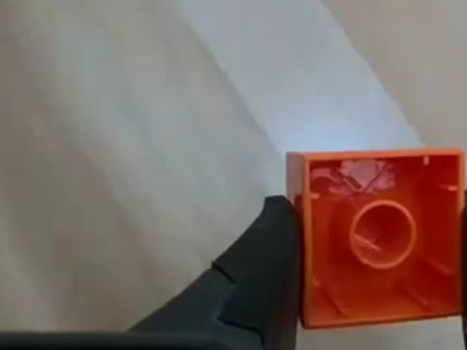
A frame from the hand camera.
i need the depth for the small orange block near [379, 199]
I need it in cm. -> Close to 9.6 cm.
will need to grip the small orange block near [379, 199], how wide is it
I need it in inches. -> Maybe 1.0 in.
